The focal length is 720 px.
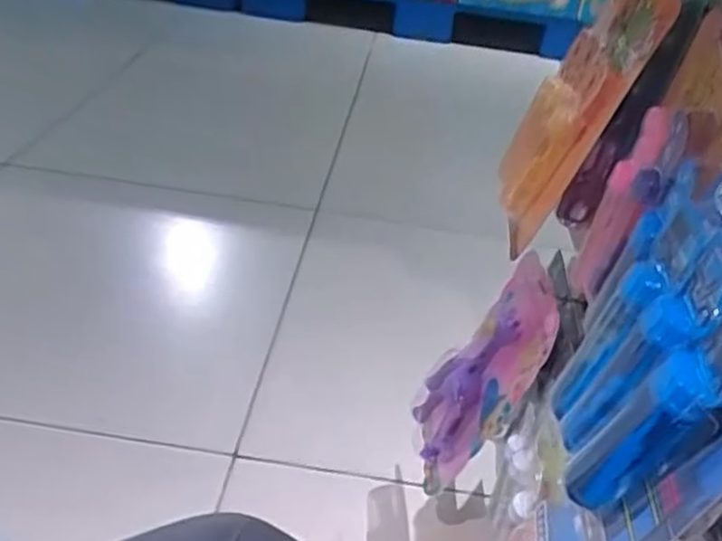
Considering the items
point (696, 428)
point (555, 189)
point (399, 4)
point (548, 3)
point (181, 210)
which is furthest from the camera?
point (399, 4)

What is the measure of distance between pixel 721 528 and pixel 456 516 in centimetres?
50.3

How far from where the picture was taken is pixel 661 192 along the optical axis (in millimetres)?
412

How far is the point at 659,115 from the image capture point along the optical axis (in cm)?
43.7

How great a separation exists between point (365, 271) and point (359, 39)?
4.864ft

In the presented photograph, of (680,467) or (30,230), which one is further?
(30,230)

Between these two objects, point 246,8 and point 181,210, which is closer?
point 181,210

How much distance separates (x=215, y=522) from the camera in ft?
1.501

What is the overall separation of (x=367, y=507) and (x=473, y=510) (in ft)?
0.393

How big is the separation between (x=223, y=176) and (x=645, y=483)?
3.871 ft

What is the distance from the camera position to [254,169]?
136.4cm

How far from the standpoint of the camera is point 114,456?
2.758 feet

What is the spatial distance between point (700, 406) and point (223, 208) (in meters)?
1.186

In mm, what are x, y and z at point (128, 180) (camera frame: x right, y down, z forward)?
(-456, -177, 1413)

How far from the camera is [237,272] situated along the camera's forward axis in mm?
1434

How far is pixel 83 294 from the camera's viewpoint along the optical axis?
5.196 feet

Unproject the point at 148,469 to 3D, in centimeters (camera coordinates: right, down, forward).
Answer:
(-24.6, 23.0, 83.2)

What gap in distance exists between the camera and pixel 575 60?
1.823 feet

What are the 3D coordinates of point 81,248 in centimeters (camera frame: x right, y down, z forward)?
(-58.6, -4.7, 150.8)

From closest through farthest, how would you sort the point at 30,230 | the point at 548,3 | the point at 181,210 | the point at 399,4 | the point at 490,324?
1. the point at 490,324
2. the point at 181,210
3. the point at 30,230
4. the point at 548,3
5. the point at 399,4

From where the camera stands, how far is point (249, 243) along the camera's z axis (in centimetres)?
138.2

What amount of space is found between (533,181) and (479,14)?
1749 millimetres

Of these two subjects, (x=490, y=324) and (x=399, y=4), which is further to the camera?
(x=399, y=4)
